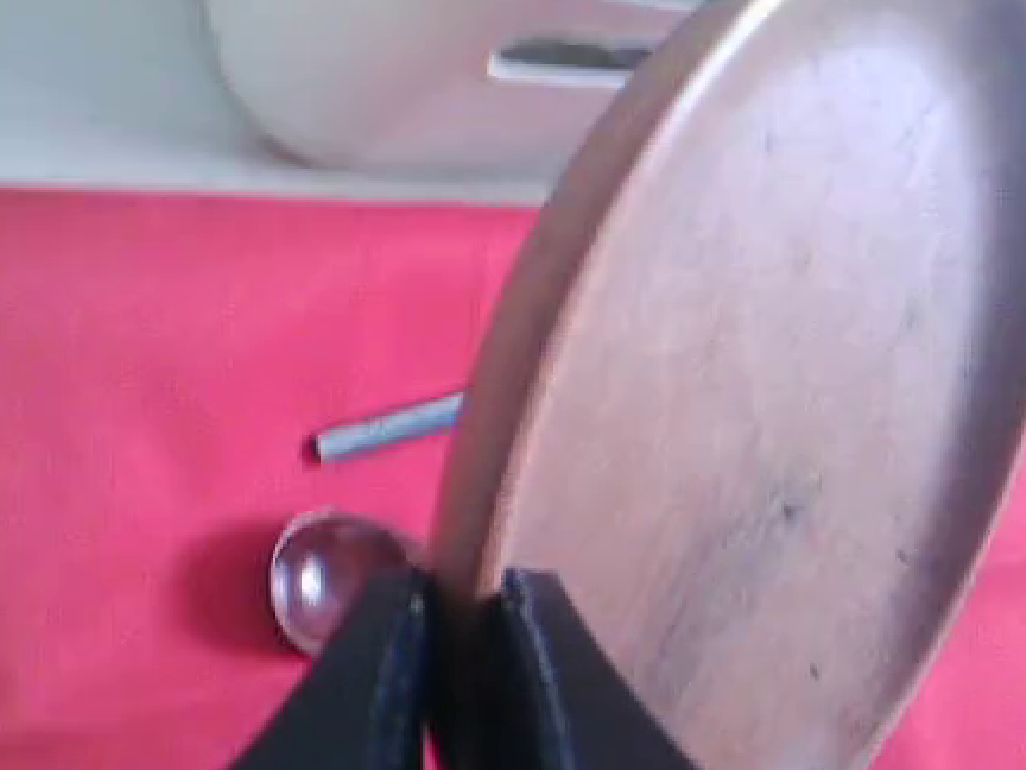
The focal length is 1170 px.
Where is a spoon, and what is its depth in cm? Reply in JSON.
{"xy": [328, 552], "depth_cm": 36.0}
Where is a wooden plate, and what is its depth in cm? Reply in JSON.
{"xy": [846, 431], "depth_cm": 18.9}
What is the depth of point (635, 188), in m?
0.108
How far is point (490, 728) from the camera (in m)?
0.097
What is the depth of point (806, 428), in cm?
17.8
